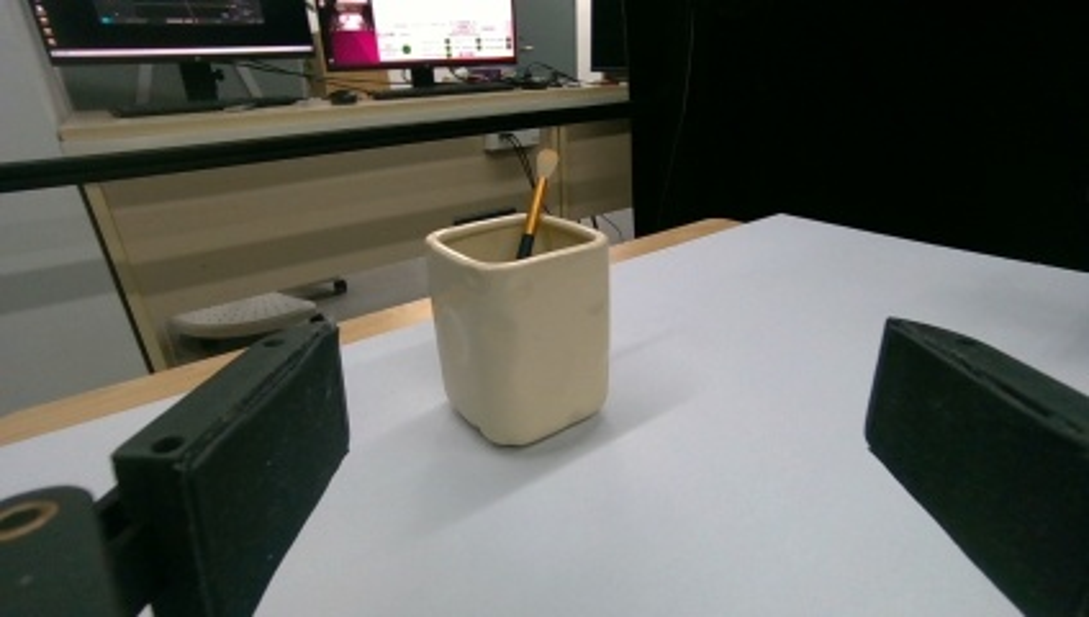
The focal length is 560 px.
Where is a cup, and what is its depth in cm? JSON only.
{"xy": [520, 309], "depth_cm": 26.9}
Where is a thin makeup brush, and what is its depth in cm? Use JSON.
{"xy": [545, 158], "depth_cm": 33.0}
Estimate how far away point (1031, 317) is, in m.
0.420
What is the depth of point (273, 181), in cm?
130.2
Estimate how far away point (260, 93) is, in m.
1.864
